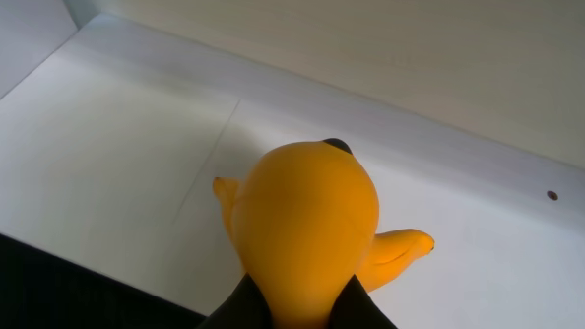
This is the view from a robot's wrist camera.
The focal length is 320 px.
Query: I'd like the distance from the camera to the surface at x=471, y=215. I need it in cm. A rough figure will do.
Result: Around 22 centimeters.
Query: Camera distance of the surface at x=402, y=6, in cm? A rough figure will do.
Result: Around 19 centimeters.
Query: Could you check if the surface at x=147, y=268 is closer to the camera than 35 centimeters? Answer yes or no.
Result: Yes.
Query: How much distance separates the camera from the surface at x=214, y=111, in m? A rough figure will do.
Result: Around 0.24 meters.
